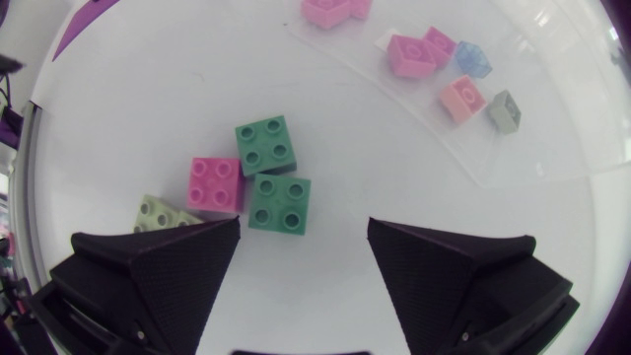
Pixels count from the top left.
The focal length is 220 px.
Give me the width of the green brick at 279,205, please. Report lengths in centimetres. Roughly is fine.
Probably around 3 centimetres.
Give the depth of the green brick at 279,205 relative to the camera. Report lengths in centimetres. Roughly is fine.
Approximately 12 centimetres.
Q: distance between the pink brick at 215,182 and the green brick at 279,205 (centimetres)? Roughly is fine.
About 4 centimetres apart.
